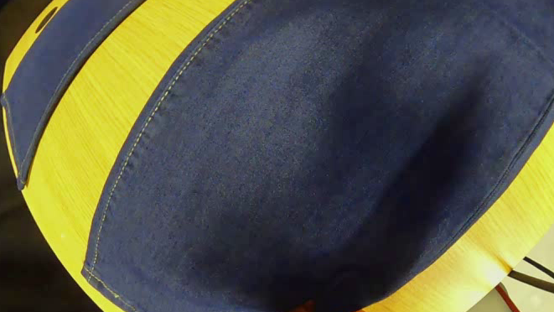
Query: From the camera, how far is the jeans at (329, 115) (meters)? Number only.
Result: 0.116
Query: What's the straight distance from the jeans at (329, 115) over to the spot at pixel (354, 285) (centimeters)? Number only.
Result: 9.3
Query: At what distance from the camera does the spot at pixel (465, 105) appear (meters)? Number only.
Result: 0.101
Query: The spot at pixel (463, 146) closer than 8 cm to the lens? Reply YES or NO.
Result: NO
